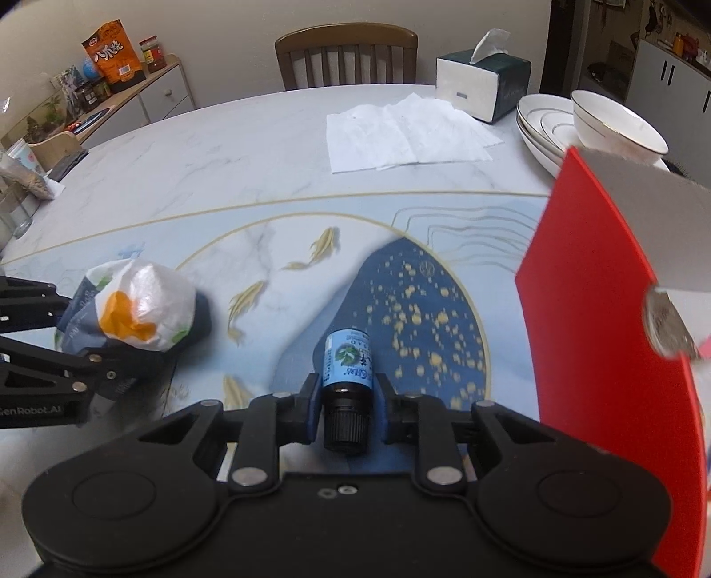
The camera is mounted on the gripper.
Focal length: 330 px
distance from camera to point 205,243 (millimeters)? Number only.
259
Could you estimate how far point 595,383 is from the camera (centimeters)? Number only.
10.9
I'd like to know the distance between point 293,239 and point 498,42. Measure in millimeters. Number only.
394
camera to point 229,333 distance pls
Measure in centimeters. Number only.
20.7
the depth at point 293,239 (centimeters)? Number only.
25.0
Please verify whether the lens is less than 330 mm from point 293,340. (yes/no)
Yes
